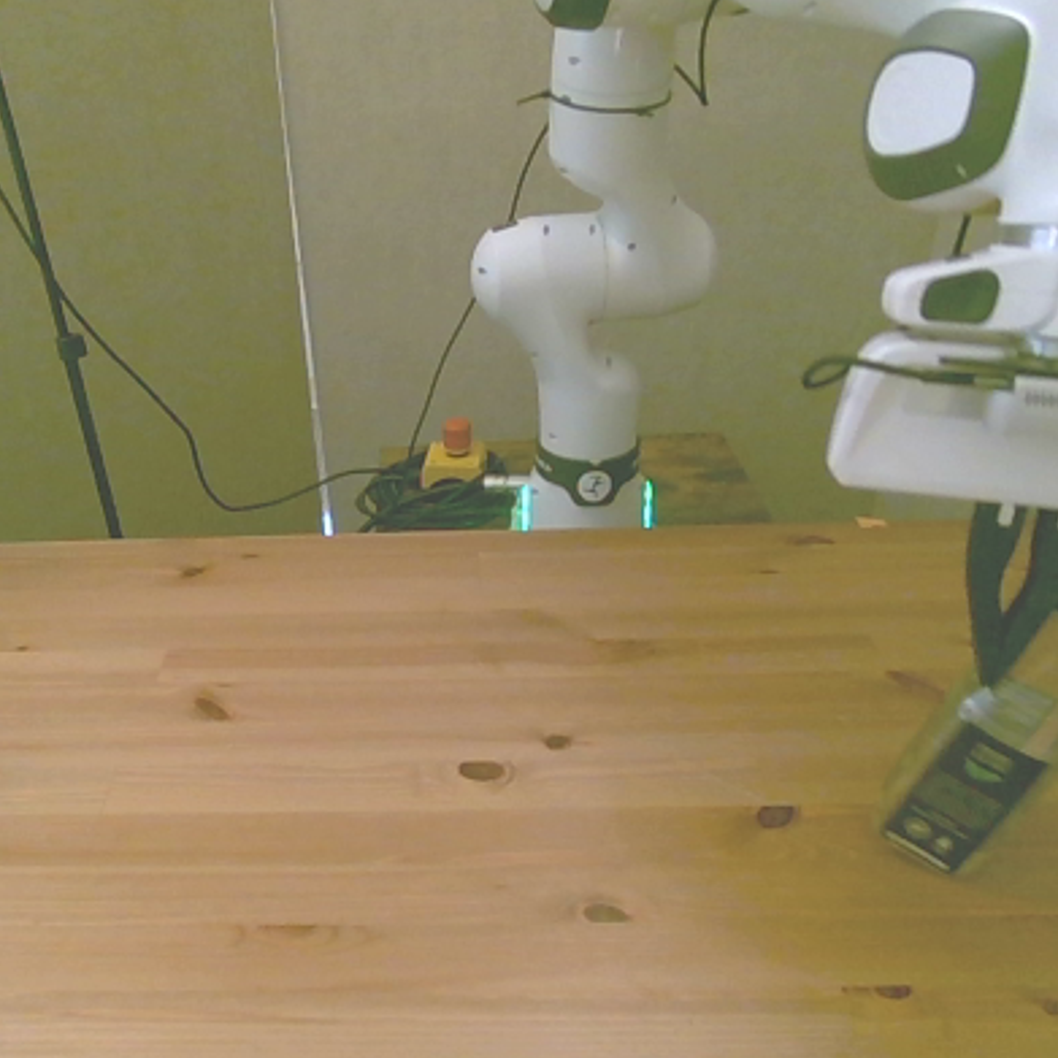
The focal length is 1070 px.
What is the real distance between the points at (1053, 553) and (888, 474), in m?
0.087
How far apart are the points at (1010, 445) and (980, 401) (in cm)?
2.4
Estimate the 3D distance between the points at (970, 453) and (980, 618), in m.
0.089
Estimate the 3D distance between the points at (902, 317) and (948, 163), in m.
0.078
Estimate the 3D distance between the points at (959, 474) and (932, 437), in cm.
2.2
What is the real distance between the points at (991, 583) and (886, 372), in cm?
12.1
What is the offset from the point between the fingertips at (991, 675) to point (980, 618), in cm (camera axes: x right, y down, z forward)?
-1.3, -2.9, -1.4
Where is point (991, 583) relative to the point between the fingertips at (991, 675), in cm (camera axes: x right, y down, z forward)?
-1.3, -4.7, -2.5
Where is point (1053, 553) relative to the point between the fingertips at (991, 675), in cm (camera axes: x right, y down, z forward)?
1.0, -6.1, -3.9
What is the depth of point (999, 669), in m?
0.545
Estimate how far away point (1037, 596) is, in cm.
52.5
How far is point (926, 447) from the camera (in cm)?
51.2
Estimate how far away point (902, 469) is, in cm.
51.8
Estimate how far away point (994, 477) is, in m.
0.507
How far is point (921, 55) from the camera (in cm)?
49.9
